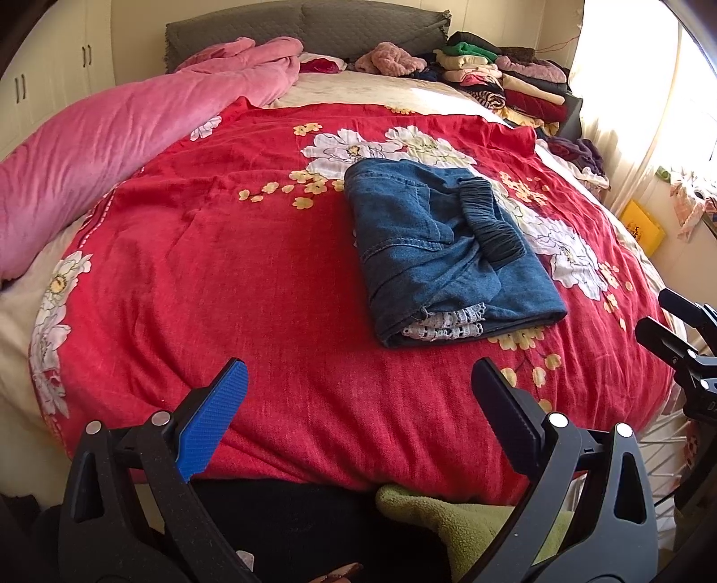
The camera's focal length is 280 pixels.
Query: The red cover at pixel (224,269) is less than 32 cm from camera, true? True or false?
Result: true
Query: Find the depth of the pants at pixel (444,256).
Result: 18.3 cm
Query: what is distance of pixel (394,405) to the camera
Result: 16.6 cm
